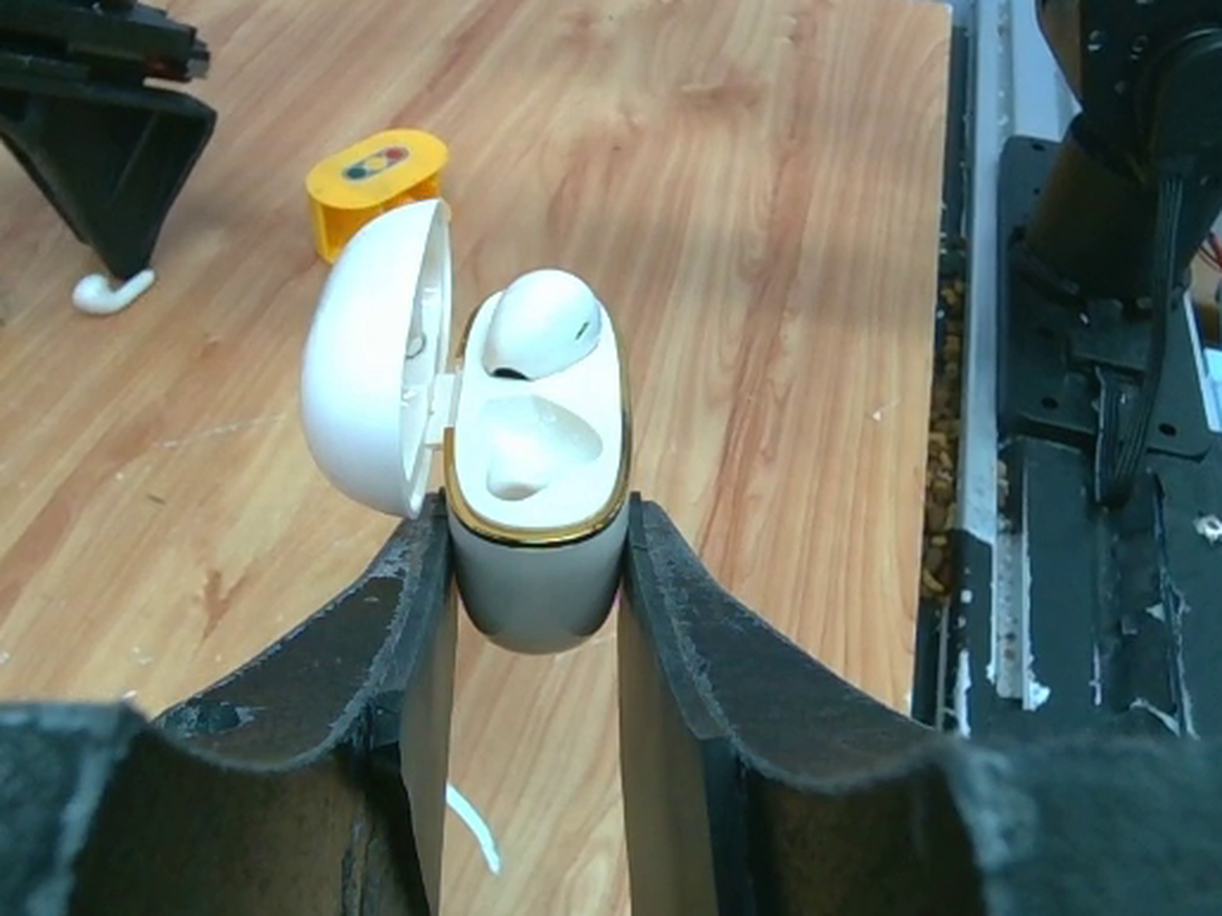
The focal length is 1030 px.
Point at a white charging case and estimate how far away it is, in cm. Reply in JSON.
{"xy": [399, 395], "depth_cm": 11.2}
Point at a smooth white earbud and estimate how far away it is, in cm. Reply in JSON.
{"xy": [546, 323], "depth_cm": 13.6}
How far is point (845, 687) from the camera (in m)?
0.085
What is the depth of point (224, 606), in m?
0.304
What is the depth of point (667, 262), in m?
0.427
